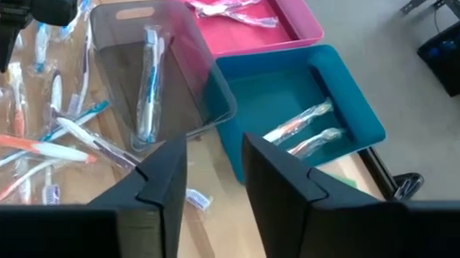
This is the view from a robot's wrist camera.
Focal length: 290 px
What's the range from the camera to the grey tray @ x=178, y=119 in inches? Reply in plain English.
It's roughly 16.3in from the lens.
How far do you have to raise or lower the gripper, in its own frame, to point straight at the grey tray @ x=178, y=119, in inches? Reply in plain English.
Shift 4.7in down.
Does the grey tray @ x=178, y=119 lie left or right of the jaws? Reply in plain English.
Left, no doubt.
